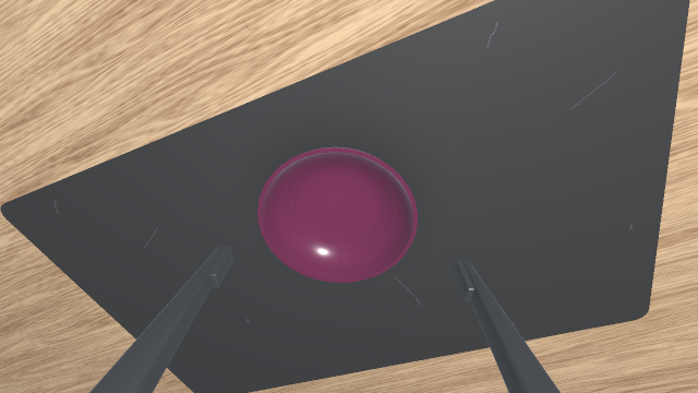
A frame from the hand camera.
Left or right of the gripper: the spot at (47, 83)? left
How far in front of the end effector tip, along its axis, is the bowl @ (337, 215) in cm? 11.1 cm
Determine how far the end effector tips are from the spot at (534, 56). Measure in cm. 17.7 cm
